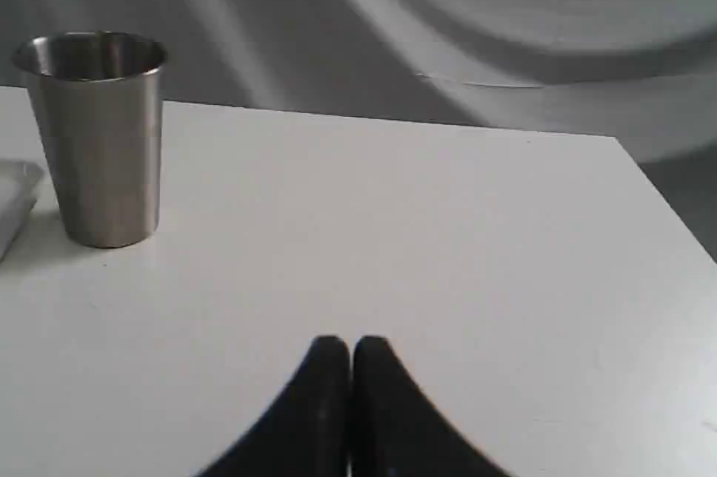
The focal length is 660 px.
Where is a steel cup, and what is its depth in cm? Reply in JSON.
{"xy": [95, 138], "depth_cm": 39.4}
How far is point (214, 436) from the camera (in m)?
0.322
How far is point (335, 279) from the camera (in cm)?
44.3
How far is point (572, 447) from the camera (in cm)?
34.7
